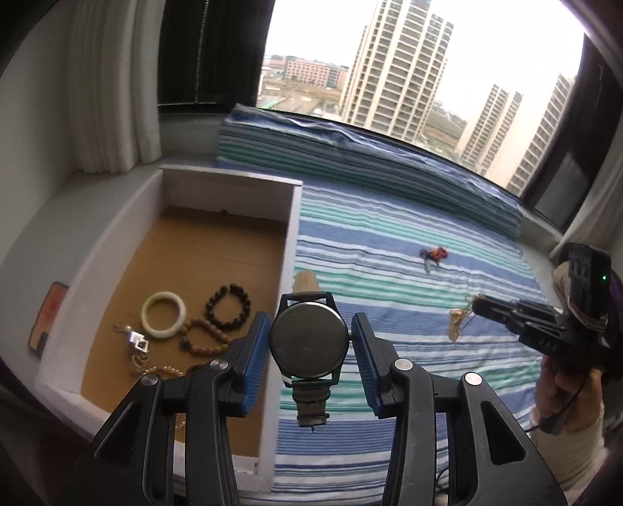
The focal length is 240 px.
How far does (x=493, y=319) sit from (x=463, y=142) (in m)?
0.865

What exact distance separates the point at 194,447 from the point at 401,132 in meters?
0.928

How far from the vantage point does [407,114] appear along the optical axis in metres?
0.688

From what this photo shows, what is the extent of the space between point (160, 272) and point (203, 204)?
183 millimetres

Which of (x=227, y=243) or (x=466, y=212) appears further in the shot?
(x=466, y=212)

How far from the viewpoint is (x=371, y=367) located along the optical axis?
0.248 ft

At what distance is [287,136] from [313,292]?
0.599 meters

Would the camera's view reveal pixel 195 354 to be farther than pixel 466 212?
No

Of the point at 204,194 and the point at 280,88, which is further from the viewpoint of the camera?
the point at 280,88

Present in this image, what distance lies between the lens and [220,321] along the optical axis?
33.3 centimetres

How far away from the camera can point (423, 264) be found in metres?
0.517

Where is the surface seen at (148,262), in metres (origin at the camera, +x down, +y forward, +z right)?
(0.011, 0.368, -0.294)

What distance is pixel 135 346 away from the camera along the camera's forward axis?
9.91 inches

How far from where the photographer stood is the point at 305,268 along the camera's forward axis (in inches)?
17.27

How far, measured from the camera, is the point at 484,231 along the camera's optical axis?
0.709 m

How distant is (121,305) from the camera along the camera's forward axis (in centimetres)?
30.1

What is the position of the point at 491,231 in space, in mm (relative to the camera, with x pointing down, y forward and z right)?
(-101, 734, 706)

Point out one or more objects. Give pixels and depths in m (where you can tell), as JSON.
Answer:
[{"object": "white box", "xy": [290, 249], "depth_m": 0.331}, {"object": "dark bead bracelet", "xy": [228, 308]}, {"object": "pendant chain", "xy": [138, 345]}, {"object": "brown bead string", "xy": [205, 339]}, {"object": "white bangle", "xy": [164, 315]}, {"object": "tan-strapped watch", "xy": [310, 345], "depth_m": 0.103}]
